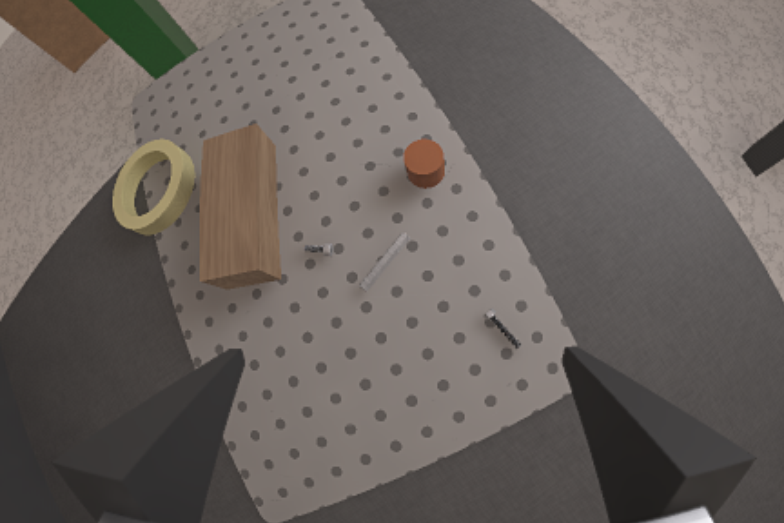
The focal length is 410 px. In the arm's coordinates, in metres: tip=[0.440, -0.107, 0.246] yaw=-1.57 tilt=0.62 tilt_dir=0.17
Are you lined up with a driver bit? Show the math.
Driver bit: at (383, 262)
Going straight down, the gripper lands at: (435, 354)
Gap right in the picture: about -0.041 m
Gap up in the picture: about 0.076 m
Picture right, in the arm's axes = (cos(yaw), sin(yaw)) = (cos(-1.57), sin(-1.57)) = (0.001, -1.000)
Picture up, in the arm's axes = (-sin(yaw), cos(yaw)) = (1.000, 0.001)
Move = gap right * picture right + gap up * picture up = -0.041 * (0.001, -1.000) + 0.076 * (1.000, 0.001) = (0.076, 0.041) m
Target = tip + move = (0.440, -0.107) + (0.076, 0.041) = (0.516, -0.066) m
Length of the move = sqrt(0.076^2 + 0.041^2) = 0.086 m
Lined up (within 0.02 m)? 0.086 >= 0.02, so no
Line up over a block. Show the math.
Block: at (238, 209)
Going straight down, the gripper lands at: (435, 354)
Gap right in the picture: about -0.160 m
Gap up in the picture: about 0.119 m
Picture right, in the arm's axes = (cos(yaw), sin(yaw)) = (cos(-1.57), sin(-1.57)) = (0.001, -1.000)
Picture up, in the arm's axes = (-sin(yaw), cos(yaw)) = (1.000, 0.001)
Move = gap right * picture right + gap up * picture up = -0.160 * (0.001, -1.000) + 0.119 * (1.000, 0.001) = (0.119, 0.160) m
Target = tip + move = (0.440, -0.107) + (0.119, 0.160) = (0.559, 0.053) m
Length of the move = sqrt(0.119^2 + 0.160^2) = 0.199 m
Lined up before moving (within 0.02 m)? 0.199 >= 0.02, so no
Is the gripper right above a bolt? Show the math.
Bolt: at (507, 333)
Going straight down, the gripper lands at: (435, 354)
Gap right in the picture: about 0.058 m
Gap up in the picture: about 0.016 m
Picture right, in the arm's axes = (cos(yaw), sin(yaw)) = (cos(-1.57), sin(-1.57)) = (0.001, -1.000)
Picture up, in the arm's axes = (-sin(yaw), cos(yaw)) = (1.000, 0.001)
Move = gap right * picture right + gap up * picture up = 0.058 * (0.001, -1.000) + 0.016 * (1.000, 0.001) = (0.016, -0.058) m
Target = tip + move = (0.440, -0.107) + (0.016, -0.058) = (0.456, -0.165) m
Length of the move = sqrt(0.016^2 + (-0.058)^2) = 0.060 m
Lined up (within 0.02 m)? 0.060 >= 0.02, so no
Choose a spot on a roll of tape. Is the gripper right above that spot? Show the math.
Roll of tape: at (171, 200)
Going straight down, the gripper lands at: (435, 354)
Gap right in the picture: about -0.257 m
Gap up in the picture: about 0.148 m
Picture right, in the arm's axes = (cos(yaw), sin(yaw)) = (cos(-1.57), sin(-1.57)) = (0.001, -1.000)
Picture up, in the arm's axes = (-sin(yaw), cos(yaw)) = (1.000, 0.001)
Move = gap right * picture right + gap up * picture up = -0.257 * (0.001, -1.000) + 0.148 * (1.000, 0.001) = (0.148, 0.257) m
Target = tip + move = (0.440, -0.107) + (0.148, 0.257) = (0.588, 0.150) m
Length of the move = sqrt(0.148^2 + 0.257^2) = 0.297 m
Lined up (within 0.02 m)? 0.297 >= 0.02, so no
